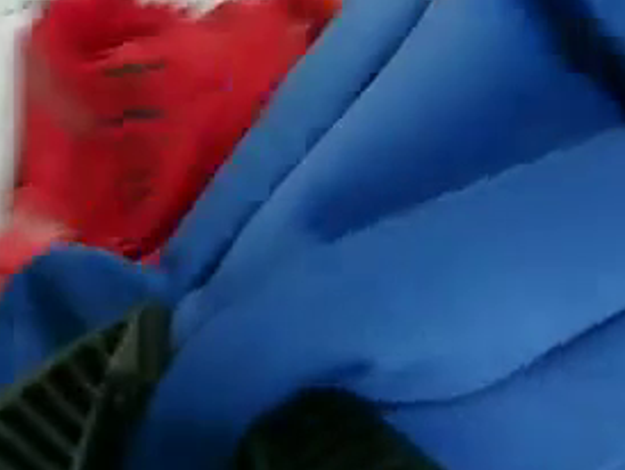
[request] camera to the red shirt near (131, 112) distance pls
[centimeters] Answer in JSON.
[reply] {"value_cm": 28.1}
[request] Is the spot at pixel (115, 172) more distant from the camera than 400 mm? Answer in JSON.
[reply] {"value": false}
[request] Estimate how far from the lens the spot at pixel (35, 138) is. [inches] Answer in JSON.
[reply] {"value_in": 11.4}
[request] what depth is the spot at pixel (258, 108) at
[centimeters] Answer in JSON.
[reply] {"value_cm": 27.7}
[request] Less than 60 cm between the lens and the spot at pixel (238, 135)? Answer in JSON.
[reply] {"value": true}
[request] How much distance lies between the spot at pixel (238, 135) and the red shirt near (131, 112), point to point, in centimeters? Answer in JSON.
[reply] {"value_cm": 3.2}
